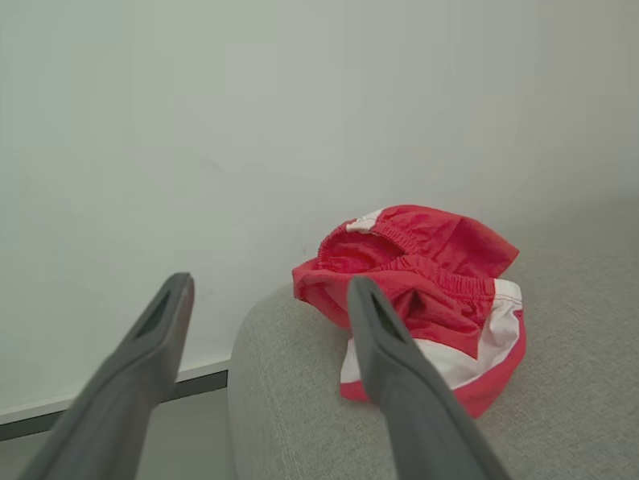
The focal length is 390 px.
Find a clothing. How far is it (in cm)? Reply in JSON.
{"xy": [435, 259], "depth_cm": 28.8}
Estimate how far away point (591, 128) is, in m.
0.697
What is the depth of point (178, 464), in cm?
64.1
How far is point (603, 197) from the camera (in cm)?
77.4
